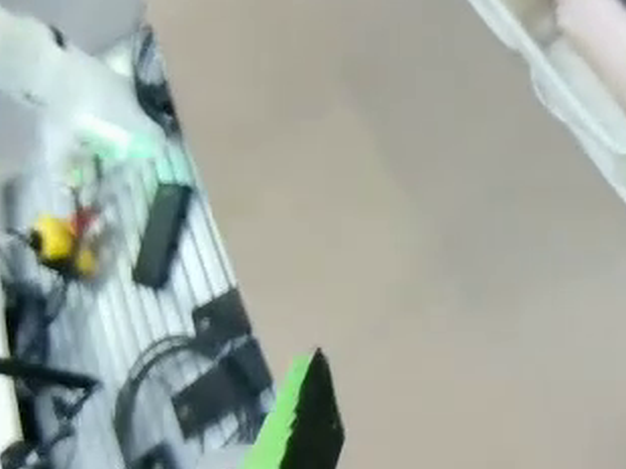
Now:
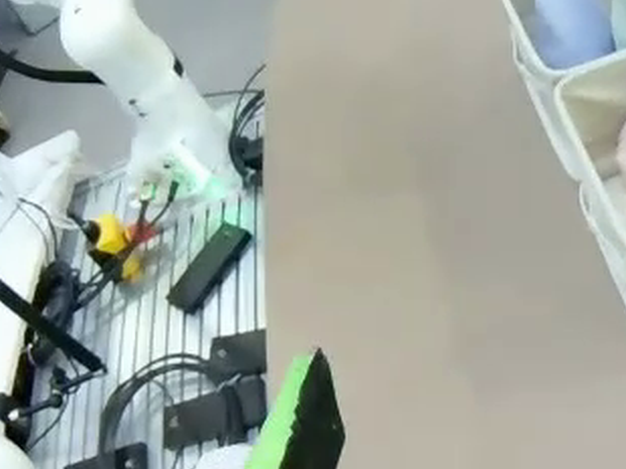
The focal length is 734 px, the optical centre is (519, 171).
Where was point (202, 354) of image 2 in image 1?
[187, 331]
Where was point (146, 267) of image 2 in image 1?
[100, 254]
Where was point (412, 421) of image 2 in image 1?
[427, 362]
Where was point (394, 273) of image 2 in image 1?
[355, 204]
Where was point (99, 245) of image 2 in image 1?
[48, 253]
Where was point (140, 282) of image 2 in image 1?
[100, 271]
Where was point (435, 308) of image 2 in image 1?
[410, 232]
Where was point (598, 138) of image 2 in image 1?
[532, 3]
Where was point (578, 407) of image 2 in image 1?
[592, 304]
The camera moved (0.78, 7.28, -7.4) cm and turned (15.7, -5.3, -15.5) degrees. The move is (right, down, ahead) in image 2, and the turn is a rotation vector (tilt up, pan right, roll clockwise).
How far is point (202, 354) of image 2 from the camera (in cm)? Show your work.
Match in image 1: (187, 331)
Lens distortion: too large to triangulate
Depth by eye ≈ 90.1 cm
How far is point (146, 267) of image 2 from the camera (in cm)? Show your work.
Match in image 1: (100, 254)
Lens distortion: too large to triangulate
Depth by eye ≈ 104.6 cm
